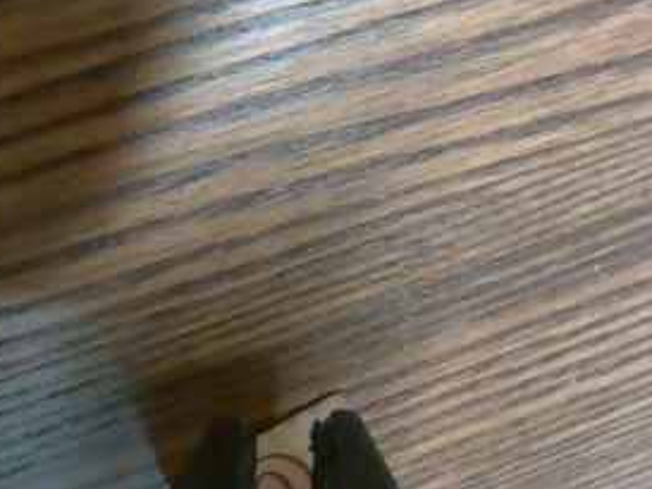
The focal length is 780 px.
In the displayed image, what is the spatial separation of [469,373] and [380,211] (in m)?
0.036

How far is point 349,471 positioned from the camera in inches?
3.10

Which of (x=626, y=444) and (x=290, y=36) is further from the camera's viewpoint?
(x=626, y=444)

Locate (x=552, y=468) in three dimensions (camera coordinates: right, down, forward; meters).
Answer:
(0.041, 0.041, 0.148)

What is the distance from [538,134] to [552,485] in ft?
0.238

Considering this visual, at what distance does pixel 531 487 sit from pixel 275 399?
0.058 metres

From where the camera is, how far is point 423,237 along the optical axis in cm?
11.4

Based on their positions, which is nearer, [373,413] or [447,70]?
[447,70]

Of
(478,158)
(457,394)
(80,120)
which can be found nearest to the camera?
(80,120)

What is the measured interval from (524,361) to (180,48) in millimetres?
78

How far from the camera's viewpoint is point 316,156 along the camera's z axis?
10.2cm

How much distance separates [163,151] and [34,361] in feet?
0.111

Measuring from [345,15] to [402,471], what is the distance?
3.11 inches

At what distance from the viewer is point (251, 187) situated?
10.1cm

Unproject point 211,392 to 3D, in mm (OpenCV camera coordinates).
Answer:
(-17, 21, 114)

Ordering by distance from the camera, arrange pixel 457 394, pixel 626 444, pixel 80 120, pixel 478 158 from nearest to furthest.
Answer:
pixel 80 120
pixel 478 158
pixel 457 394
pixel 626 444

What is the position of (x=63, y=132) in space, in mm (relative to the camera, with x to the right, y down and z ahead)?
(-31, -13, 89)

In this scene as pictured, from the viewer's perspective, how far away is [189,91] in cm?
9.2

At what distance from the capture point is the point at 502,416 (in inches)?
5.41

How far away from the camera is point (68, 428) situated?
0.358 ft

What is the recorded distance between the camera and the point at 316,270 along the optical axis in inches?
4.34

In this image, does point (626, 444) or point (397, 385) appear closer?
point (397, 385)

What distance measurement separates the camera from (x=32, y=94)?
8.6cm
